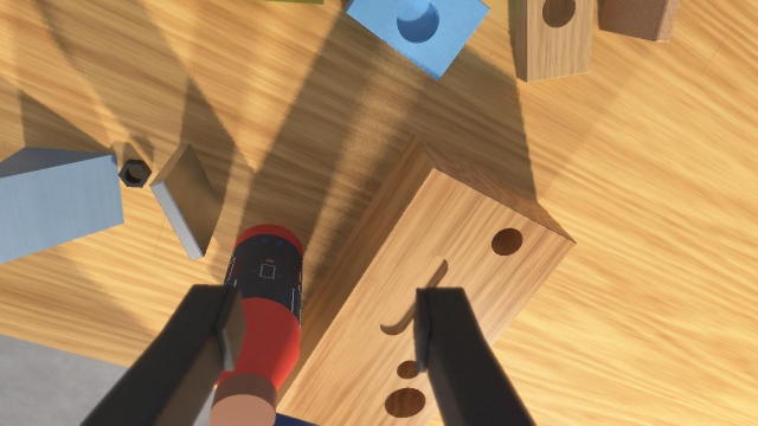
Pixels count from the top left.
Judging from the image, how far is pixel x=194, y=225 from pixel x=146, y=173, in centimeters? 6.2 centimeters.
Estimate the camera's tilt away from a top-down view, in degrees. 28°.
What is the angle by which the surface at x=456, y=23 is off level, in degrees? 0°.
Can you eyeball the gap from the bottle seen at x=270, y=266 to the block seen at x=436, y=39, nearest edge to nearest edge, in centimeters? 14.5 centimeters.
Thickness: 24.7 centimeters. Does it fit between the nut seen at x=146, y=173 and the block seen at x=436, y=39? Nope.
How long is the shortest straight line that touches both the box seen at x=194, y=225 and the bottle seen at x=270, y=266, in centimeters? 2.3 centimeters.
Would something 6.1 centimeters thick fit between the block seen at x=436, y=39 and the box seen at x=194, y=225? Yep.
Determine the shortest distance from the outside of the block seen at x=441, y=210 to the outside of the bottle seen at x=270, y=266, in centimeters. 2.1 centimeters.
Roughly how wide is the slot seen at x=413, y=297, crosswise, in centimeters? 1.8 centimeters.
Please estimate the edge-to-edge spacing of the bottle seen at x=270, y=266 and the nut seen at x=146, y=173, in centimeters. 7.0 centimeters.
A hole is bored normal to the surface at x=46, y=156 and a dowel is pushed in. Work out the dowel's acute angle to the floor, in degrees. 0°.
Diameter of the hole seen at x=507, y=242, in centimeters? 2.0 centimeters.
